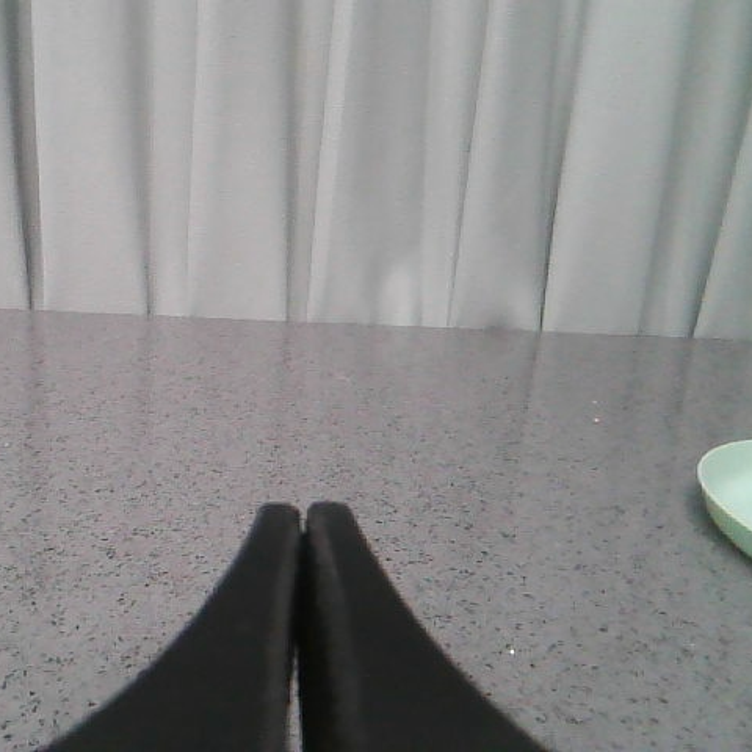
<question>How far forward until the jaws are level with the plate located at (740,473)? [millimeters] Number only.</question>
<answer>285</answer>
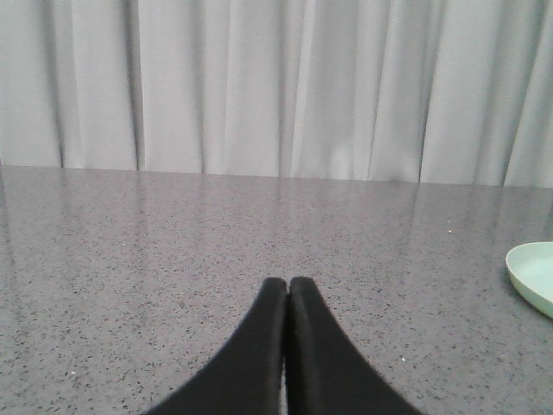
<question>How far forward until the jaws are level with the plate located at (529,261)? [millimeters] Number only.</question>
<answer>285</answer>
